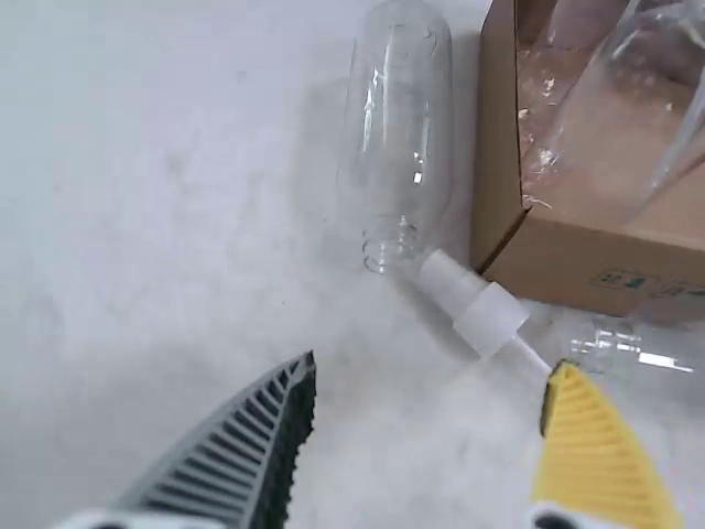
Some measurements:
Is the surface at x=272, y=269 out past 0.1 m from the camera? Write 1 for yes and 0 for no.

1

Relative to the camera, is the surface at x=173, y=115 nearer than the surface at x=76, y=378? Write 1 for yes and 0 for no.

0

If I'm looking through this camera, how far away is the surface at x=194, y=163? I need it in m. Number only.

0.205

How long would a straight line from the surface at x=45, y=461 to the surface at x=194, y=163 be? I need it in m. Number only.

0.118

For the surface at x=20, y=200 and the surface at x=45, y=461, whose distance to the camera is larger?

surface at x=20, y=200

